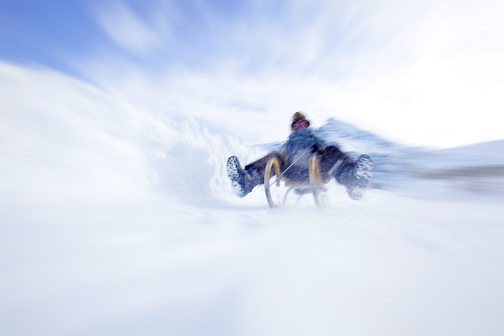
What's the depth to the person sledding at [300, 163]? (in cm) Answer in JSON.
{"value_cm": 174.1}
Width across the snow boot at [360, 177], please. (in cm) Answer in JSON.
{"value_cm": 11.7}
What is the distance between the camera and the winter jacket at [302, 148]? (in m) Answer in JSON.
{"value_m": 1.728}
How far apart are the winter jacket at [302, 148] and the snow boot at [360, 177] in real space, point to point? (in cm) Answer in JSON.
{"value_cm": 44.3}
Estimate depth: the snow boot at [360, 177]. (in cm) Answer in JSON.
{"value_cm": 154.7}
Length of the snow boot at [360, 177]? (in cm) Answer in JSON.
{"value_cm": 30.6}
